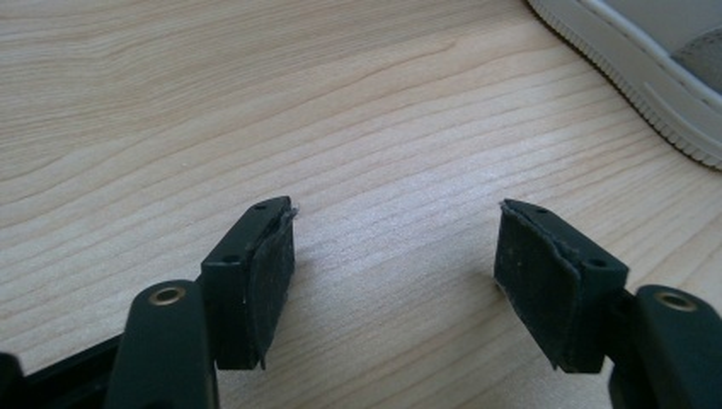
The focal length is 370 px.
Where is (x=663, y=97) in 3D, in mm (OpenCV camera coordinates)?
(109, -39, 133)

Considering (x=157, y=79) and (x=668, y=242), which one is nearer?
(x=668, y=242)

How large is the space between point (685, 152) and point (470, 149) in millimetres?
79

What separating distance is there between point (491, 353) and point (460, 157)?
0.07 metres

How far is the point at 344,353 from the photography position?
3.82 inches

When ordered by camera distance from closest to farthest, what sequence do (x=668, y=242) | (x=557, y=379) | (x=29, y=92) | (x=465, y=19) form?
1. (x=557, y=379)
2. (x=668, y=242)
3. (x=29, y=92)
4. (x=465, y=19)

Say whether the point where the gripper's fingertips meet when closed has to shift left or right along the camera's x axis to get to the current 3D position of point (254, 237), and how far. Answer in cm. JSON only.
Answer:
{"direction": "left", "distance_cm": 3.1}

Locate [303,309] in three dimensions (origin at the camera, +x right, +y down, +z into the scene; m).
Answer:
(-0.016, 0.029, 0.102)

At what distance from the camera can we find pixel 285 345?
97mm

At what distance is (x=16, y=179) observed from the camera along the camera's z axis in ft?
0.39

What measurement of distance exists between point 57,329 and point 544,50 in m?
0.20

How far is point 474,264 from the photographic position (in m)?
0.11

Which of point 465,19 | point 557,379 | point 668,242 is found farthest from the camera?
point 465,19

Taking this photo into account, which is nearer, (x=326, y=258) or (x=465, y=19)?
(x=326, y=258)

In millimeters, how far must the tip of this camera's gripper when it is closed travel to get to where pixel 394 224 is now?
4

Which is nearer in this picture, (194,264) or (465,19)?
(194,264)

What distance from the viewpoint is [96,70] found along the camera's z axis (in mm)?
146

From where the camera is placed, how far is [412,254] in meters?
0.11

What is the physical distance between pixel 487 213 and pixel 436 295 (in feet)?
0.11

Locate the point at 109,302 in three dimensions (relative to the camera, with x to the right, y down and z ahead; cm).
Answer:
(-6.9, 2.7, 10.1)

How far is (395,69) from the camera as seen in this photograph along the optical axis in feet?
0.51

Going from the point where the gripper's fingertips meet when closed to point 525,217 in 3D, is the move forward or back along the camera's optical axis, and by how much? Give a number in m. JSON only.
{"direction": "back", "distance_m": 0.030}

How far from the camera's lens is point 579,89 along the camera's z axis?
152mm

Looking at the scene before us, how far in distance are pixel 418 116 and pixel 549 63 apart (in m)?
0.07

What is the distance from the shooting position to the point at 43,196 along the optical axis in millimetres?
117

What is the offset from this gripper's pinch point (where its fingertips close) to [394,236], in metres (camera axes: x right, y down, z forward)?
(0.001, 0.002, 0.002)

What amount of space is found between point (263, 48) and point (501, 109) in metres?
0.10
